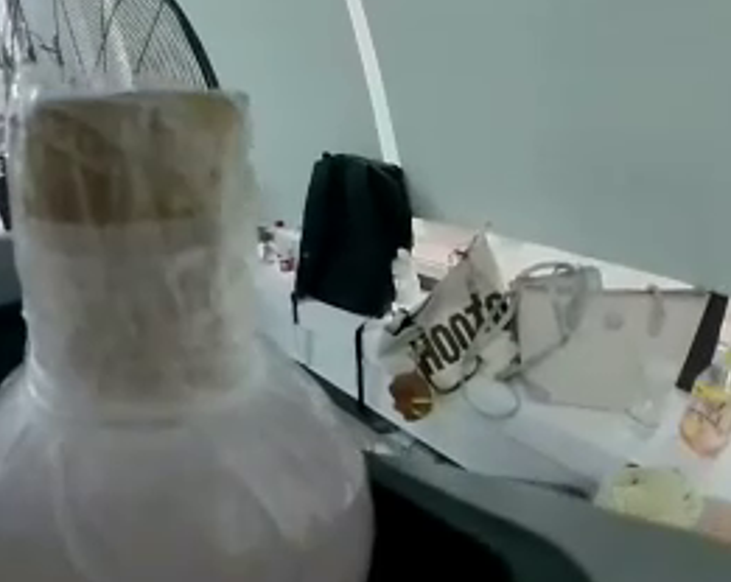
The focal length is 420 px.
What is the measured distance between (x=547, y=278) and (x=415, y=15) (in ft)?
2.310

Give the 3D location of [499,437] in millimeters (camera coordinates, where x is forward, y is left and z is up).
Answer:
(1073, -333, -345)

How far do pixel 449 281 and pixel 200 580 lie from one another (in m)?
1.051

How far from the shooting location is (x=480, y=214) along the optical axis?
122.9 centimetres

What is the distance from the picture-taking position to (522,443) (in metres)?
1.031

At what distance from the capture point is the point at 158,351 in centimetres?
7.0

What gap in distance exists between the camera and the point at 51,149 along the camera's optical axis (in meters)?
0.055

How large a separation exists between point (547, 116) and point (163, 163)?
3.501ft

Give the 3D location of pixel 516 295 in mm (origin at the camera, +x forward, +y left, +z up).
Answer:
(1000, -332, -11)

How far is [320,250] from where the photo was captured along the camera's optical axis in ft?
4.762

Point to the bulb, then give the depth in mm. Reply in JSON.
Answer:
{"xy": [152, 516], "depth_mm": 65}

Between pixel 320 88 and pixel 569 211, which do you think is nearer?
pixel 569 211

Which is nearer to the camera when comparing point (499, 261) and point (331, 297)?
point (499, 261)

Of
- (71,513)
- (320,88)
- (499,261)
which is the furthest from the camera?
(320,88)

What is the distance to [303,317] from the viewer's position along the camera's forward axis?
162.6 centimetres

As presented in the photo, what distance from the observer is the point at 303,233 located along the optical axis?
1.455 metres

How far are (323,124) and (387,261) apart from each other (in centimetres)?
54.5

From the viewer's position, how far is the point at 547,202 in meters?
1.069
